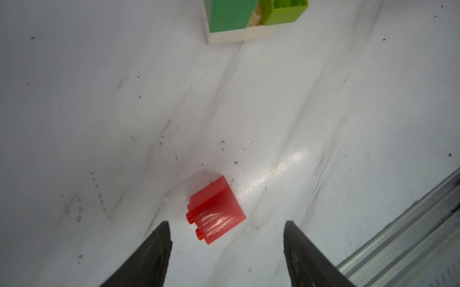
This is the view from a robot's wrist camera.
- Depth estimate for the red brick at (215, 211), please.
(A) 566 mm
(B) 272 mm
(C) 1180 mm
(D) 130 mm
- D
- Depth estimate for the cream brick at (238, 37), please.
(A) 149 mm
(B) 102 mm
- A
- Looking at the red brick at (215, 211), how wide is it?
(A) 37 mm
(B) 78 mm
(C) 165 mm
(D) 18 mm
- A
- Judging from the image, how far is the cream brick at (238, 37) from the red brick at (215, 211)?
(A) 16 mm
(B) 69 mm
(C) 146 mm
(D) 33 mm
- C
